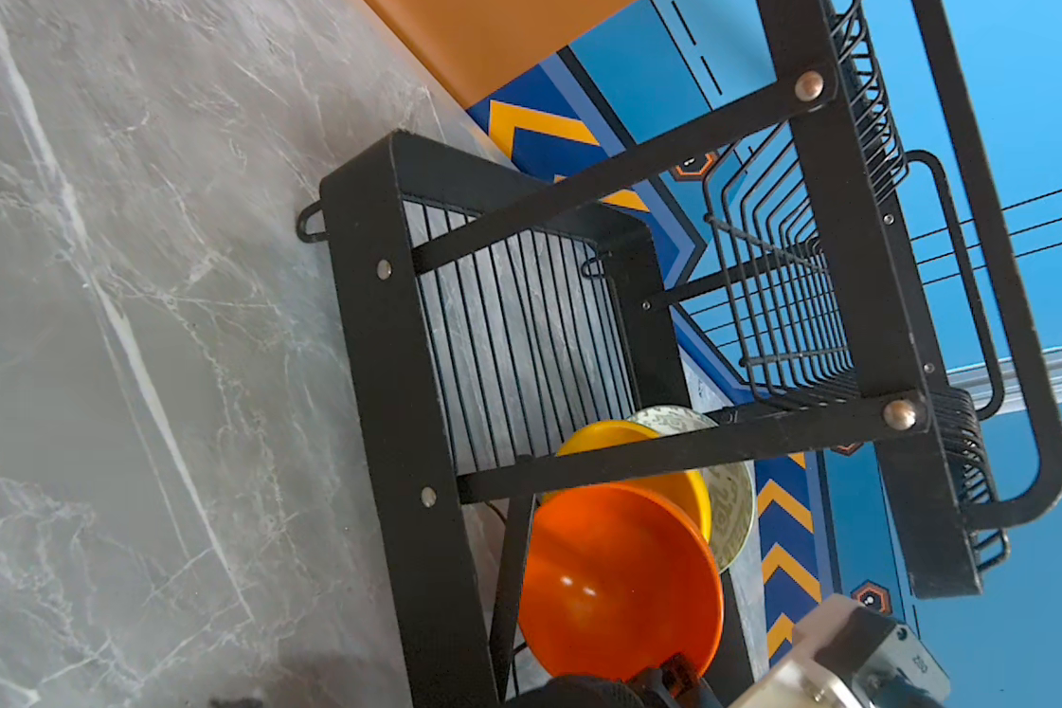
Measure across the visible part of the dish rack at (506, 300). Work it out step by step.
Real size ≈ 25.2 cm
Edge pixels: (358, 408), (1002, 216)
Size in the image = √((1002 - 358)² + (408 - 216)²) = 672 px
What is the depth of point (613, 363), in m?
0.539
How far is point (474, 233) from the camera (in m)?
0.258
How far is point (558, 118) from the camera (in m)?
0.496
